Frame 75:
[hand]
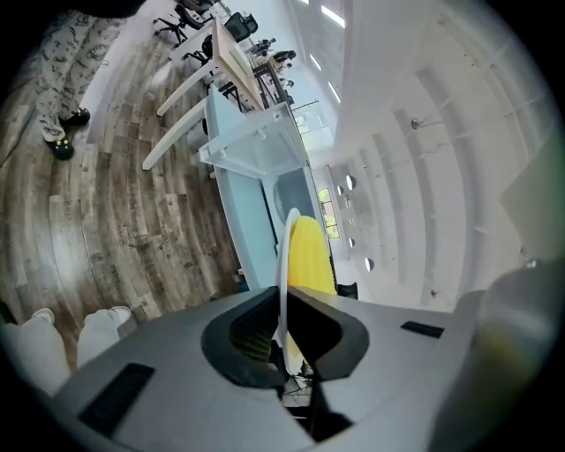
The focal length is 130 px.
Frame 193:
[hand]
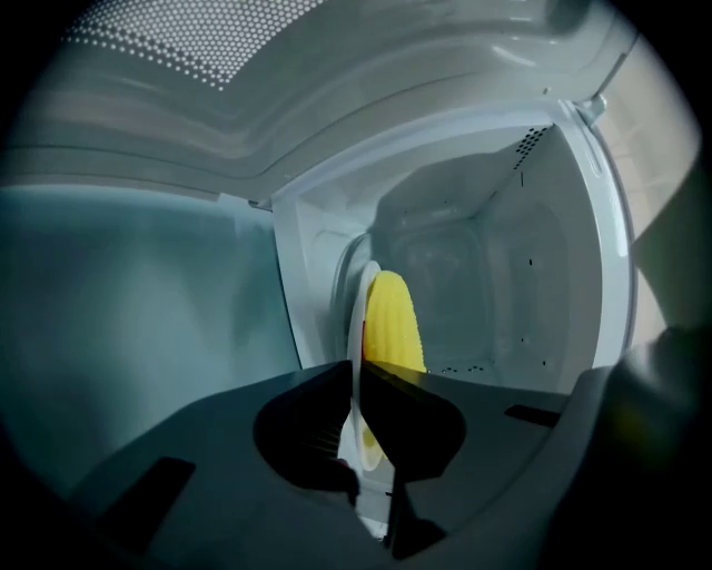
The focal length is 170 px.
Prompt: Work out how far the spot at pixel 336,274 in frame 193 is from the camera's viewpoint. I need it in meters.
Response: 0.142 m or so.

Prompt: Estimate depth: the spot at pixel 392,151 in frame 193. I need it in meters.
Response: 0.088 m, roughly.

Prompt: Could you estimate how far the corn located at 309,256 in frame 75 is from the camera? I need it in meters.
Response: About 0.120 m.

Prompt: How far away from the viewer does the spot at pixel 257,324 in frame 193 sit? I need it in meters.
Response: Depth: 0.115 m.

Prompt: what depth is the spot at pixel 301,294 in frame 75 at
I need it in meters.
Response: About 0.088 m.

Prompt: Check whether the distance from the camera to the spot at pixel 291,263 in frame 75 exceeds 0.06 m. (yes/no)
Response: Yes

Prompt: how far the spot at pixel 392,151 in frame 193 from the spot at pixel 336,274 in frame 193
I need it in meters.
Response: Roughly 0.100 m.

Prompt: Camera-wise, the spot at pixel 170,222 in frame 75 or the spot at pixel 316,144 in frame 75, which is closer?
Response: The spot at pixel 170,222 in frame 75 is closer.

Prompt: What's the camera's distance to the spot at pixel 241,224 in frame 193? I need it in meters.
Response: Maybe 0.112 m.

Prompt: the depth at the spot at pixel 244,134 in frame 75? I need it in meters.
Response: 0.245 m, roughly.

